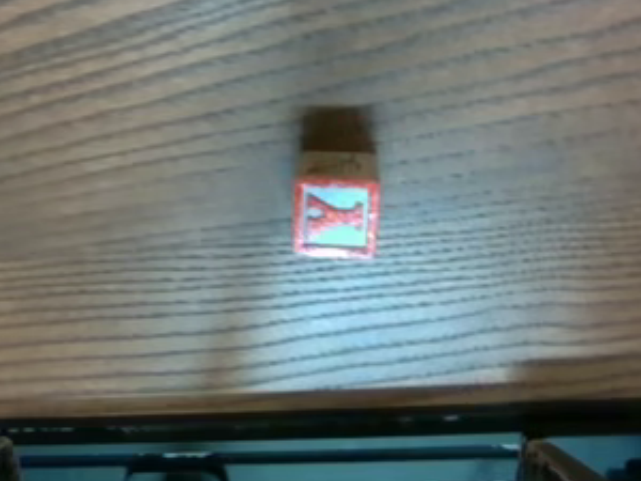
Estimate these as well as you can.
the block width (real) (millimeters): 29
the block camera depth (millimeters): 241
